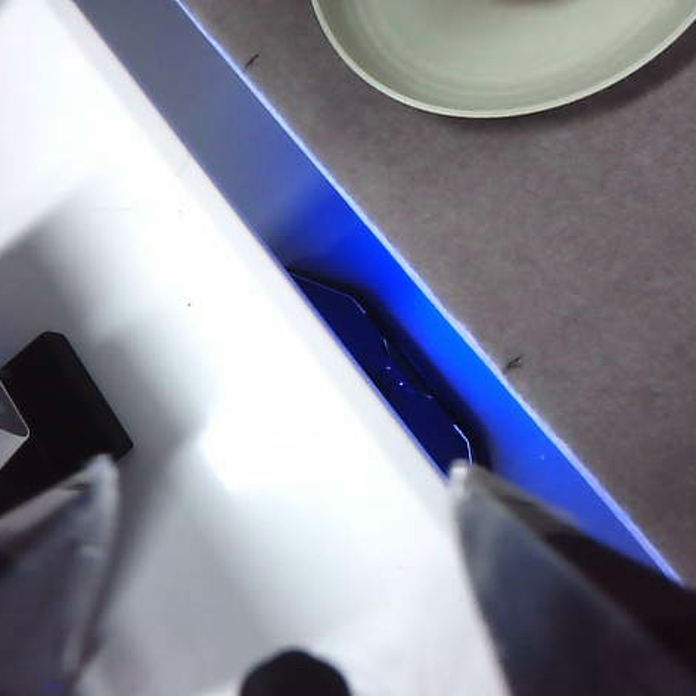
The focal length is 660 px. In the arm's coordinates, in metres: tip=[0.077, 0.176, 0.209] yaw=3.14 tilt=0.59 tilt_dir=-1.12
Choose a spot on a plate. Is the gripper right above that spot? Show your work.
Plate: at (451, 58)
Where the gripper would land: (395, 467)
Offset right in the picture ~ 0.032 m
Offset up in the picture ~ 0.203 m
Picture right, in the arm's axes = (cos(yaw), sin(yaw)) = (cos(3.14), sin(3.14)) = (-1.000, 0.002)
Picture up, in the arm's axes = (-sin(yaw), cos(yaw)) = (-0.002, -1.000)
Move = offset right * picture right + offset up * picture up = 0.032 * (-1.000, 0.002) + 0.203 * (-0.002, -1.000) = (-0.032, -0.203) m
New position = tip + move = (0.077, 0.176) + (-0.032, -0.203) = (0.045, -0.027) m
Length of the move = sqrt((-0.032)**2 + (-0.203)**2) = 0.206 m
Lined up (within 0.02 m)? 0.206 >= 0.02, so no
